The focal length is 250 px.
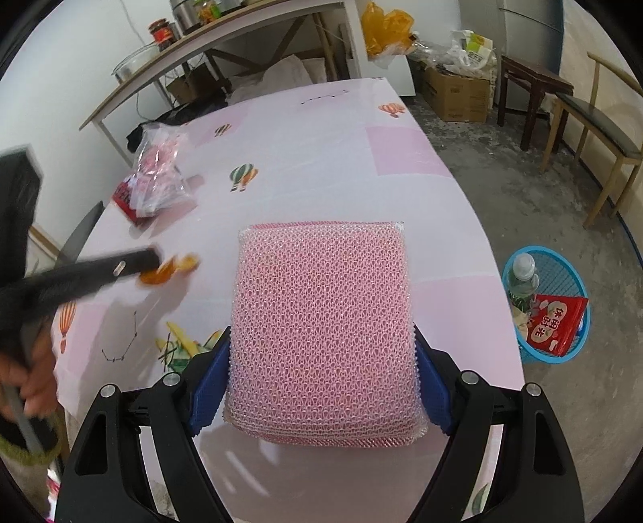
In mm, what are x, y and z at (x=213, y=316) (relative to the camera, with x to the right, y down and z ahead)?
(-76, 36, 165)

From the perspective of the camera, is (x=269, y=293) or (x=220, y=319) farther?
(x=220, y=319)

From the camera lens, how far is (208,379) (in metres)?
0.076

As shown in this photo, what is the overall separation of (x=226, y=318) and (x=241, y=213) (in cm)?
10.4

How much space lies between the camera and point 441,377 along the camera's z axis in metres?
0.071

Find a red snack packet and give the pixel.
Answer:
(556, 324)

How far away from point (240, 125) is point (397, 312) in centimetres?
41.4

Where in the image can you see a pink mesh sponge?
(322,326)

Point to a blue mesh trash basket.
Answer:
(563, 282)

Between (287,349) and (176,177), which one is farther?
(176,177)

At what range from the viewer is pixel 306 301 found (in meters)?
0.102

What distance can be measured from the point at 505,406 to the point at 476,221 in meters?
0.141

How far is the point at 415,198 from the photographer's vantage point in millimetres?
180

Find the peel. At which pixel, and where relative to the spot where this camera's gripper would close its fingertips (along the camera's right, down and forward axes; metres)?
[168, 272], offset (-0.122, -0.031, 0.044)

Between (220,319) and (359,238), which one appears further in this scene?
(220,319)

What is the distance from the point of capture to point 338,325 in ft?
0.315

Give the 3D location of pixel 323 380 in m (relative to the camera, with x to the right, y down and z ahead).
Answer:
(0.002, 0.043, 0.086)

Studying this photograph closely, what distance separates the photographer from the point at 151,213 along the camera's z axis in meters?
0.227

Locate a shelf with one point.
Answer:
[201, 44]

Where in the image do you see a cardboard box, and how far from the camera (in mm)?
(458, 97), 918 mm

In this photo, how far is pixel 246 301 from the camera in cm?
10.5

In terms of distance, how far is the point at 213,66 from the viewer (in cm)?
128.6

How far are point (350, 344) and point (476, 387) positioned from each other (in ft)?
0.167
